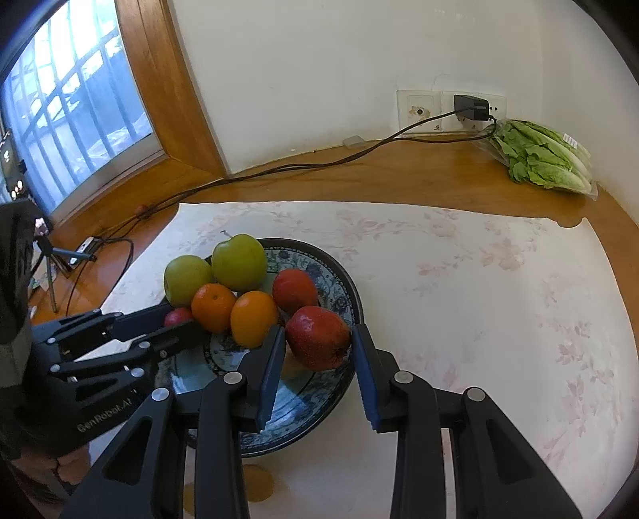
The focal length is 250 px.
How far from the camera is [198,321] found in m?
0.15

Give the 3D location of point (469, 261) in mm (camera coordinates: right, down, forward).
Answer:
(124, -6, 179)

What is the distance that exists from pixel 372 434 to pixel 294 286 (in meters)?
0.10

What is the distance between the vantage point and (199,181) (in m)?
0.40

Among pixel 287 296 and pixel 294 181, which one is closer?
pixel 287 296

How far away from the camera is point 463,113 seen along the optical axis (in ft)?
1.05

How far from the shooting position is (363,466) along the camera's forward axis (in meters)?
0.10

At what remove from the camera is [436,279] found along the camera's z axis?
175mm

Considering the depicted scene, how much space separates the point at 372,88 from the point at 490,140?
0.699ft

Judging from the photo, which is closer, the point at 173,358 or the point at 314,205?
the point at 173,358

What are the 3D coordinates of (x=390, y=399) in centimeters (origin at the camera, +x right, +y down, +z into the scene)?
(2.3, 4.4, 7.2)

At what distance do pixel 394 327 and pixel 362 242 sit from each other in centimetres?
8.8

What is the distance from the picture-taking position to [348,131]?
39.0 cm

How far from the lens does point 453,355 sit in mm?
133

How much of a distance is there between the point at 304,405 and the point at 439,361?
8.6 centimetres

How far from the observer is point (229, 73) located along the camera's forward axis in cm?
28.4

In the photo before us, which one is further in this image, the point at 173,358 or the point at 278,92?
the point at 278,92

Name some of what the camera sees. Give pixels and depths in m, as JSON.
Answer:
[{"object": "pale cloth", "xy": [479, 300], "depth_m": 0.154}, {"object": "worktop", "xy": [399, 176], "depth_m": 0.300}]
